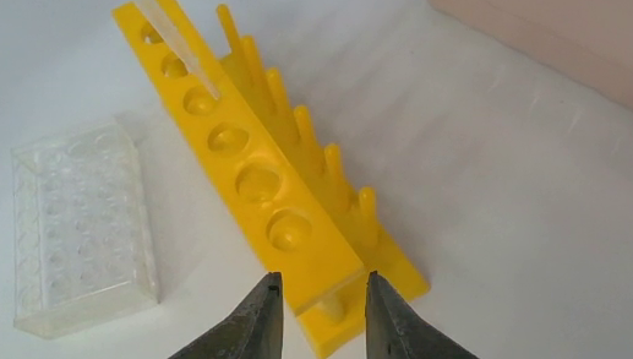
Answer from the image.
Give me the depth of pixel <41, 164>. [centimeters] Tell me briefly.
38.5 cm or so.

distance camera pixel <299, 180>
[centimeters] Tell me briefly.
26.1 cm, roughly.

Figure out whether pixel <296, 28> or pixel <230, 136> is nearer the camera. Tell me briefly.
Going with pixel <230, 136>.

Judging from the image, how far is pixel <174, 344> from pixel <299, 180>, in centimeters? Tell me briefly.
The distance is about 14.1 cm.

How much distance separates the camera from pixel <528, 266>, in centimeters? Tell me briefly.
Roughly 31.2 cm from the viewpoint.

If I'm looking through this camera, how far away is pixel <276, 135>, in centimeters? Tell me briefly.
I'd say 34.3 cm.

